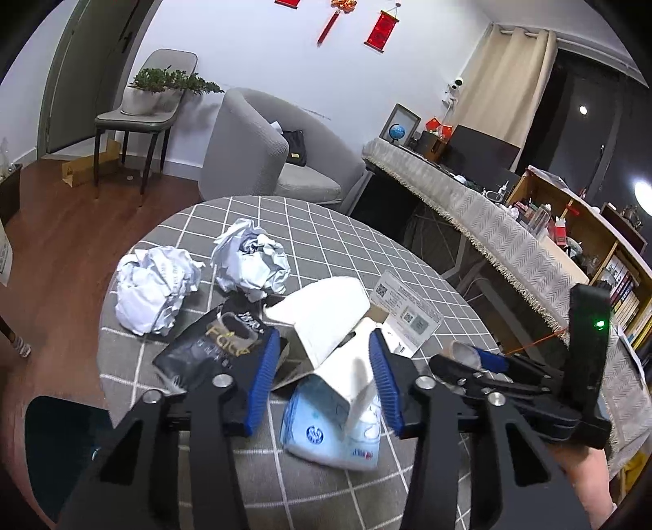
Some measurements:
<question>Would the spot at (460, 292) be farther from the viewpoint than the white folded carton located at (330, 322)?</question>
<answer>yes</answer>
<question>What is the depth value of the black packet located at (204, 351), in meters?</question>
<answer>Approximately 0.125 m.</answer>
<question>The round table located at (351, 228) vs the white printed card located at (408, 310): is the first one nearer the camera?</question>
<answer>no</answer>
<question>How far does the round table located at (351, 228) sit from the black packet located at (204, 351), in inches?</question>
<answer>Around 13.1 in, point to point.</answer>
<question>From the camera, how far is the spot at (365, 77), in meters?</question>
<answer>Estimated at 1.274 m.</answer>
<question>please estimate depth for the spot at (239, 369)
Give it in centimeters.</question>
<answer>Looks like 8.3 cm.</answer>
